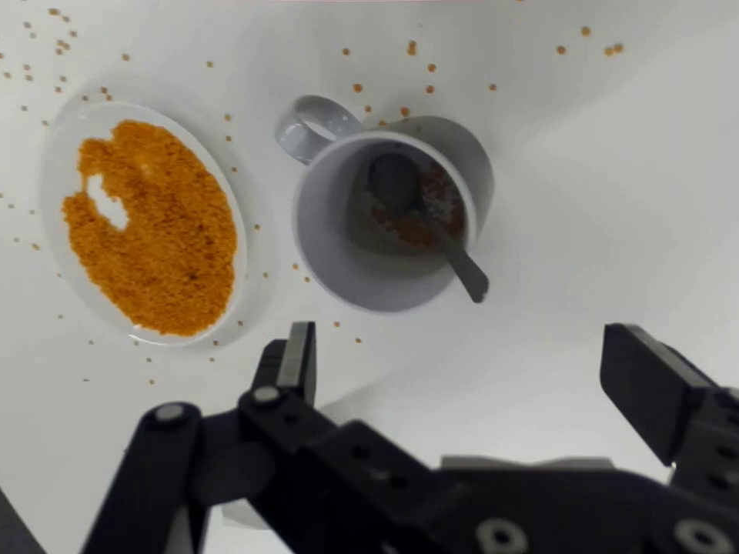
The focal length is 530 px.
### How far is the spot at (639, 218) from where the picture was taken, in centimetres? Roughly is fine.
About 30 centimetres

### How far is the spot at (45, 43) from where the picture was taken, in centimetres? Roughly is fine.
About 38 centimetres

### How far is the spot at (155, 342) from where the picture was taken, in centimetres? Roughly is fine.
About 43 centimetres

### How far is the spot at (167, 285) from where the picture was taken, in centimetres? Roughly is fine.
About 40 centimetres

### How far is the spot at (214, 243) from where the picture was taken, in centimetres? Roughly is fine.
About 38 centimetres

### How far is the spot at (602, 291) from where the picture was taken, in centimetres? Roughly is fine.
About 32 centimetres

